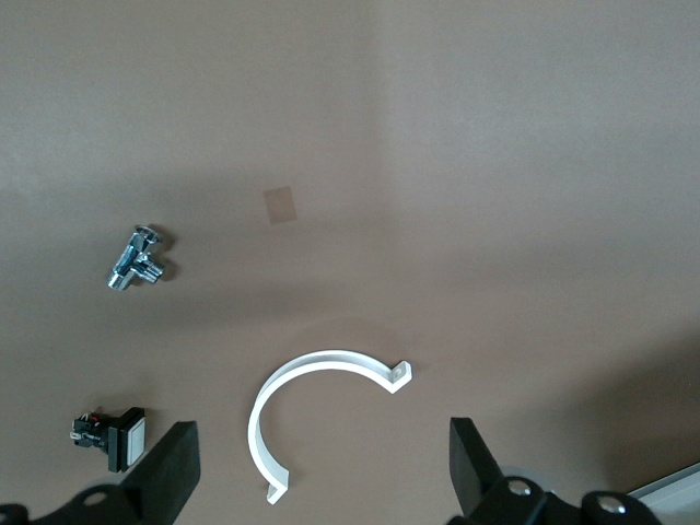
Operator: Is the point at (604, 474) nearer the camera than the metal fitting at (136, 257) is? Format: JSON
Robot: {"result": false}
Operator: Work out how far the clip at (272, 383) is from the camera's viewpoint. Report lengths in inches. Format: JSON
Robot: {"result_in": 15.3}
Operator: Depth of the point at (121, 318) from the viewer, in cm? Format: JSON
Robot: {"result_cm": 38.1}
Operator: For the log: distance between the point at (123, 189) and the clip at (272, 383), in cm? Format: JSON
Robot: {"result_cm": 21.2}
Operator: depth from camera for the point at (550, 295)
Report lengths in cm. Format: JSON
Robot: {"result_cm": 40.1}
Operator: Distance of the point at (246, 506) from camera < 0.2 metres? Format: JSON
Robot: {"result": false}
